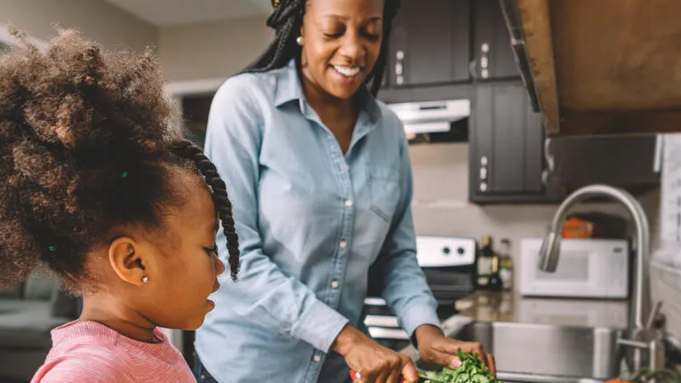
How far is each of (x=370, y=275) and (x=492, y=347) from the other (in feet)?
2.88

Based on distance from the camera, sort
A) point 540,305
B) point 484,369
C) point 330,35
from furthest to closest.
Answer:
point 540,305, point 330,35, point 484,369

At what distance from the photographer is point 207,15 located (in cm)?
444

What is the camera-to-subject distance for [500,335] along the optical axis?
81.0 inches

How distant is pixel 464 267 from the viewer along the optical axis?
11.4ft

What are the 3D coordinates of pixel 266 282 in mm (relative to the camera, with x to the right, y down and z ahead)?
(-124, 153, 1061)

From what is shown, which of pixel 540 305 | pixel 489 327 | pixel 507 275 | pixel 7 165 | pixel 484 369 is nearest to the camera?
pixel 7 165

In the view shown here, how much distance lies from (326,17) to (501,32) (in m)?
2.44

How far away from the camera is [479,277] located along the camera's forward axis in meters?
3.51

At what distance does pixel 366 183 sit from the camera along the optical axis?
1225mm

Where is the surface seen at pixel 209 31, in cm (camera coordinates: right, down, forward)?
(-93, -114, 457)

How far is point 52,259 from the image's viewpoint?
64 centimetres

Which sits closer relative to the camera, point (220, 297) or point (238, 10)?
point (220, 297)

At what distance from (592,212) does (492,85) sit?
90cm

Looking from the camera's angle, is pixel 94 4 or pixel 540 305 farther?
pixel 94 4

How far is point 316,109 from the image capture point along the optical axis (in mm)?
1267

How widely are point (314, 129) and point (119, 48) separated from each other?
1.75 feet

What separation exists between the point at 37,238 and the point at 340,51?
700mm

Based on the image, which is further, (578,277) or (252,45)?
(252,45)

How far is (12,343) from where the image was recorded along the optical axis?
157 inches

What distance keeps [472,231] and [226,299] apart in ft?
8.92

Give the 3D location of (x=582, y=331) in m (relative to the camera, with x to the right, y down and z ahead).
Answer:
(0.78, 0.45, 1.96)

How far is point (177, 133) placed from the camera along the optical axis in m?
0.73
